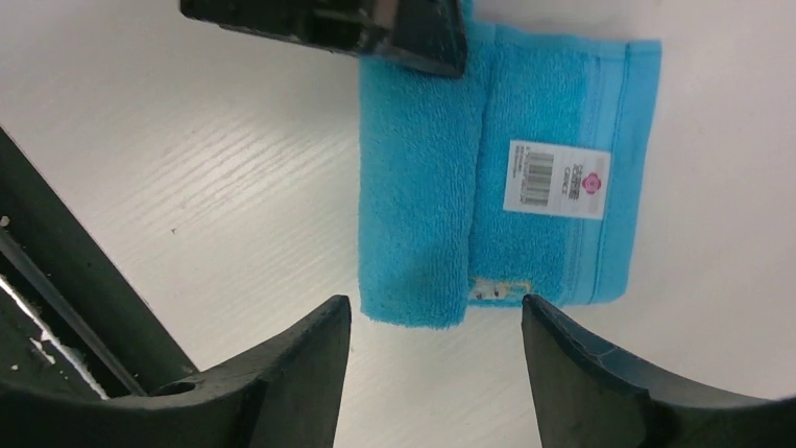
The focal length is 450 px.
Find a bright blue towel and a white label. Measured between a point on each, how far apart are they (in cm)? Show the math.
Bright blue towel: at (557, 89), depth ≈ 19.7 cm
White label: at (557, 174), depth ≈ 20.3 cm
Offset in the image plane ≈ 3.7 cm
Depth offset = 20.3 − 19.7 = 0.6 cm
Total distance = √(offset in the image plane² + depth offset²) = √(3.7² + 0.6²) = 3.7 cm
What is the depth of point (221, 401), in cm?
6.4
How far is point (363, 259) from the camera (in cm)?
19.4
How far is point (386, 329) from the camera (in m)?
0.225
